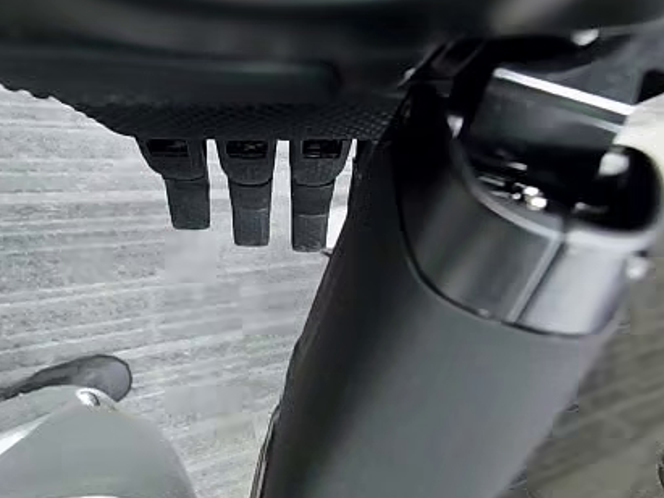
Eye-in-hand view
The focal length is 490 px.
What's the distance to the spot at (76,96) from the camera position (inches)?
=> Depth: 2.6 in.
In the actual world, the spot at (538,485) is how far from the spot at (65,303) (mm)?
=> 868 mm
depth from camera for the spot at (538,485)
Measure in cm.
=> Depth: 94.7 cm.
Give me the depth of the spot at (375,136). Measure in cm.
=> Around 9.9 cm.
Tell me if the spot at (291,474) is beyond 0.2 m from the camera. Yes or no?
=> No.
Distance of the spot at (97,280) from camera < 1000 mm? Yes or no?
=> Yes.
